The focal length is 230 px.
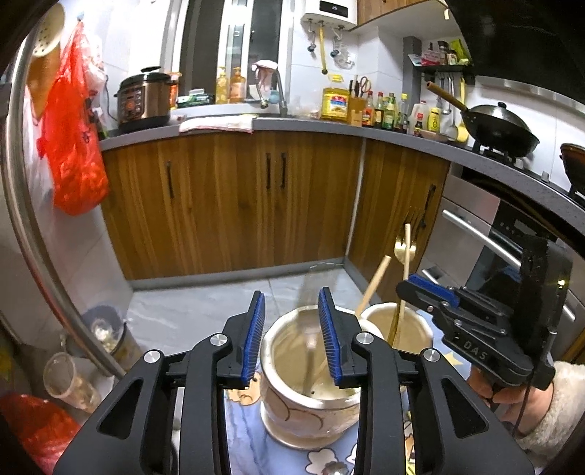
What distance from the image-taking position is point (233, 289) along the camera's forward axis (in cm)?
109.9

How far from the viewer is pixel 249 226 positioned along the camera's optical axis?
0.978 metres

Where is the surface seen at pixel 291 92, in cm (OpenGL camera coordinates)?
(-1.0, 92.3, -117.6)

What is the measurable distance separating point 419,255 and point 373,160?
44.8 centimetres

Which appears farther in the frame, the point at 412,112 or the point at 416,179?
the point at 412,112

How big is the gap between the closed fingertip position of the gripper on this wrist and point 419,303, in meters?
0.111

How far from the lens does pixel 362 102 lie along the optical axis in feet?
3.631

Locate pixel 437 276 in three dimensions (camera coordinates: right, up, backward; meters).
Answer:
(0.466, -0.111, -0.616)

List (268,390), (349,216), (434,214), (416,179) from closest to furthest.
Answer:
1. (268,390)
2. (434,214)
3. (416,179)
4. (349,216)

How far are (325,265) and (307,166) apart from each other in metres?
0.559

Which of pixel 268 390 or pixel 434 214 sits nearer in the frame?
pixel 268 390

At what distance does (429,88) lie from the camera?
0.473m

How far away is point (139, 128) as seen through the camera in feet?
2.257

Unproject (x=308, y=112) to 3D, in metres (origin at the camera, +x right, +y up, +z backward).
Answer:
(0.092, 0.751, -1.157)

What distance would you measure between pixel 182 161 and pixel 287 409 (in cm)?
86.8

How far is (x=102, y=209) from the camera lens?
2.339 ft

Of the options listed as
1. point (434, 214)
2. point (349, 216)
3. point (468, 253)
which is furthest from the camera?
point (349, 216)

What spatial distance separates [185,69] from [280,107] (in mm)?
730

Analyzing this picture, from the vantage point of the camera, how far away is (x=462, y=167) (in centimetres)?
52.2

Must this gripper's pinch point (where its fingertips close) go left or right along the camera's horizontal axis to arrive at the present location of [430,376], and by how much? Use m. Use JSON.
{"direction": "right", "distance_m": 0.043}

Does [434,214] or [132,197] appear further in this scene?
[132,197]

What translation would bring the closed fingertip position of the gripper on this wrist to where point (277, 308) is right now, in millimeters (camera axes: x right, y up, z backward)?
(-70, -277, -884)

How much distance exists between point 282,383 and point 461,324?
0.126 meters

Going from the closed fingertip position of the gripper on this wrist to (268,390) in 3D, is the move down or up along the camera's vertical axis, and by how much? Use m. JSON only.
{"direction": "down", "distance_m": 0.065}

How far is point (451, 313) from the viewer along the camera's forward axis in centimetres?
12.9

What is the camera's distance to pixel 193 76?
1063 mm

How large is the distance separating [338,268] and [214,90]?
53.09 inches
